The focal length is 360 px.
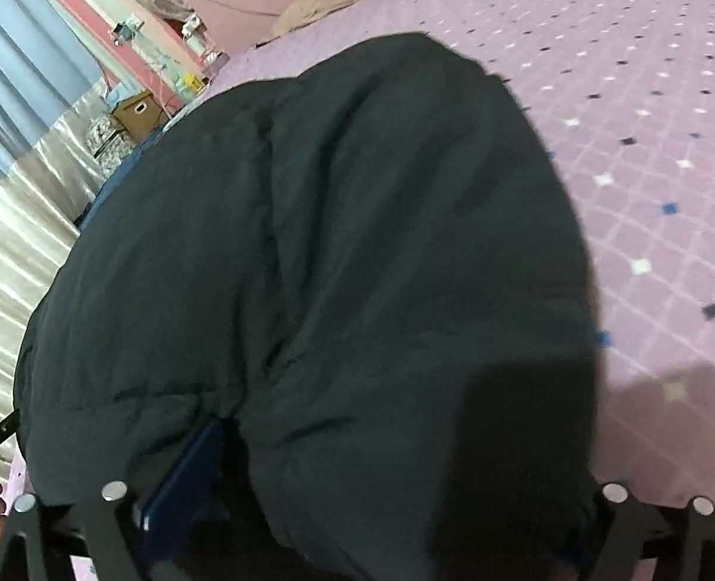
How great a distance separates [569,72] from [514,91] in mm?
49

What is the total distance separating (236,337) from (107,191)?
1.77 metres

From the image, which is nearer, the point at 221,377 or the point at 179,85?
the point at 221,377

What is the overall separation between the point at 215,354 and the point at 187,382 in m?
0.02

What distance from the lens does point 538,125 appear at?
17.5 cm

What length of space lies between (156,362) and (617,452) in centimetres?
16.5

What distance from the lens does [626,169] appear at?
131 mm

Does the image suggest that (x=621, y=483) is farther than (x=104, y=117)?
No

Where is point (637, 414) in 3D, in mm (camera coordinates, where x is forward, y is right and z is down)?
(83, 87, 37)

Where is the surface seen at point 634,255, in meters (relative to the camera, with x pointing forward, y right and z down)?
(0.110, 0.106, -0.016)

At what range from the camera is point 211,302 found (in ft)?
0.43

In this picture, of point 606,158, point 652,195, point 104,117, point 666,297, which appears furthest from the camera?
point 104,117

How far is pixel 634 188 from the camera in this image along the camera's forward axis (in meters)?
0.12

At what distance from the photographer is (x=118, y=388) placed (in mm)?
125

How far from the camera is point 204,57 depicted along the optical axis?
4.766 ft

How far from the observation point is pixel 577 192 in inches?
5.45

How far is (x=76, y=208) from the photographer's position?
149.9cm
